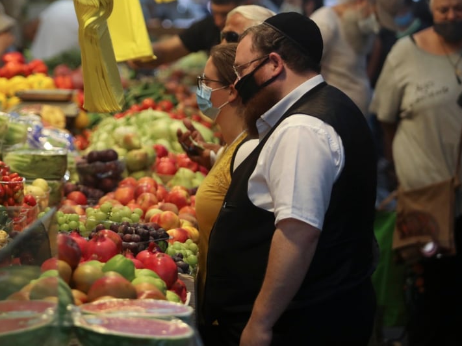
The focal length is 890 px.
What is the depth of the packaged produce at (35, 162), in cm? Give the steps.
Opposite edges: (2, 160), (67, 160)
Actual size: about 36.3 cm
Size in the image = 67 - 2 = 65 px
Depth = focal length * actual size / size in the image = 890 * 36.3 / 65 = 497.0 cm
